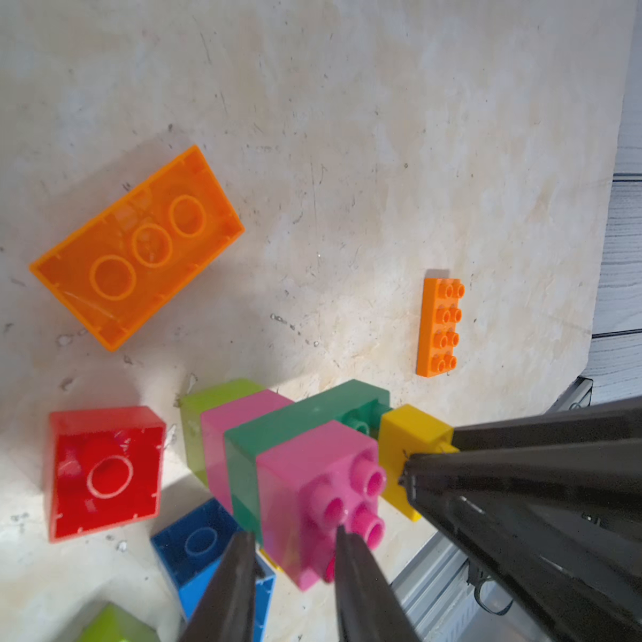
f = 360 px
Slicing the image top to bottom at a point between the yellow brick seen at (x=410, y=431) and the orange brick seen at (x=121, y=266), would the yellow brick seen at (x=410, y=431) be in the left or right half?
right
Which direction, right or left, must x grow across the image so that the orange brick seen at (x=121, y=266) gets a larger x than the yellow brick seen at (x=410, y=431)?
left
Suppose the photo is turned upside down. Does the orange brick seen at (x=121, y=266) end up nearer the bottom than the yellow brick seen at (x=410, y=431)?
yes
